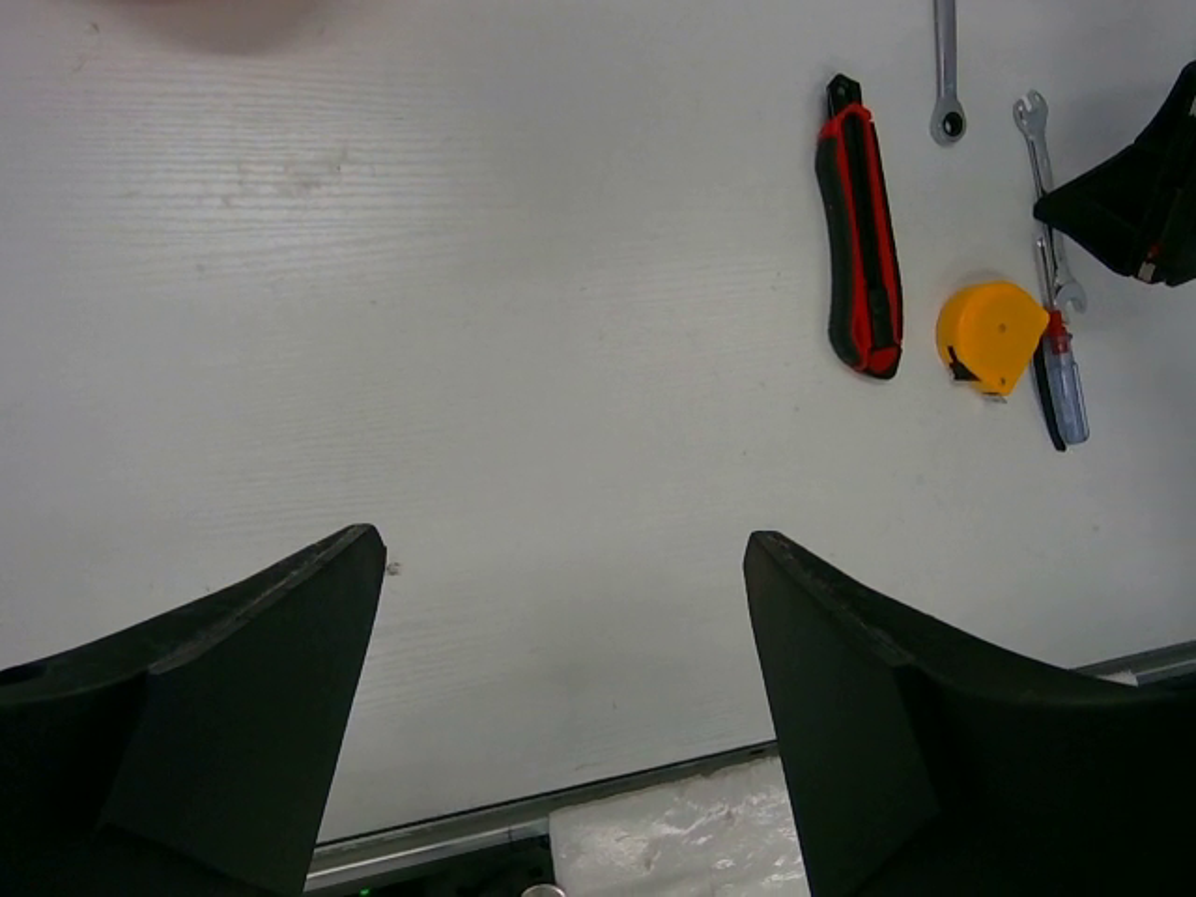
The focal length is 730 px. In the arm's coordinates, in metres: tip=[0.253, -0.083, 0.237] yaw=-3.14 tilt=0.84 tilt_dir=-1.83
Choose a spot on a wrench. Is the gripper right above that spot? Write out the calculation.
Wrench: pixel (1032, 111)
Going straight down, the gripper lands at: (459, 458)
Offset right in the image ≈ 0.327 m
Offset up in the image ≈ 0.197 m
Image right, in the arm's axes = (cos(yaw), sin(yaw)) = (cos(-3.14), sin(-3.14)) = (-1.000, -0.002)
Image up, in the arm's axes = (-sin(yaw), cos(yaw)) = (0.002, -1.000)
Move = offset right × image right + offset up × image up = 0.327 × (-1.000, -0.002) + 0.197 × (0.002, -1.000) = (-0.327, -0.198) m
Target = tip + move = (0.253, -0.083) + (-0.327, -0.198) = (-0.074, -0.281) m
Distance to move = √((-0.327)² + (-0.198)²) = 0.382 m
Lined up (within 0.02 m)? 0.382 ≥ 0.02, so no
